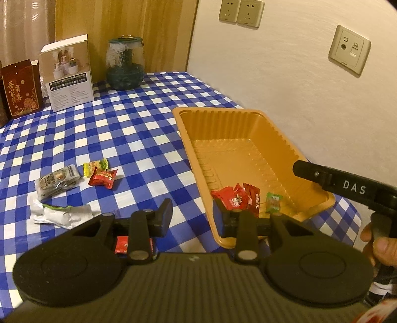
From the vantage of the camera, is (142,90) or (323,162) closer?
(323,162)

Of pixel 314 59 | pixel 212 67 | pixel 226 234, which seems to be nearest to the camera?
pixel 226 234

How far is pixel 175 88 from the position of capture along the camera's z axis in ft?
1.88

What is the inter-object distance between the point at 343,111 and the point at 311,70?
0.12 metres

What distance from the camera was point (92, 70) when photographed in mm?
508

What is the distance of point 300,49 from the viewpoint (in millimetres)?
327

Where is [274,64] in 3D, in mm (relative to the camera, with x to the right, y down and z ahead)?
(210, -240, 404)

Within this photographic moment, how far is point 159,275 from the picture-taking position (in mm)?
50

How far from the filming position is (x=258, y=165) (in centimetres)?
36.0

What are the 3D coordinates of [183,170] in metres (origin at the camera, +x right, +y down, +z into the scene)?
(-0.017, 0.024, 0.322)

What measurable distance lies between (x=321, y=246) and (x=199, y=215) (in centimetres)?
21.6

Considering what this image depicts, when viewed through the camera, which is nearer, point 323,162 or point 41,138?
point 41,138

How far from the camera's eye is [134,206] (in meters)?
0.26

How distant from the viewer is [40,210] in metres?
0.20

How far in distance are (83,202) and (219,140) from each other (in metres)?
0.29

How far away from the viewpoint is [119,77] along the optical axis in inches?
18.92

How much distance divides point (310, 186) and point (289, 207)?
0.05 meters
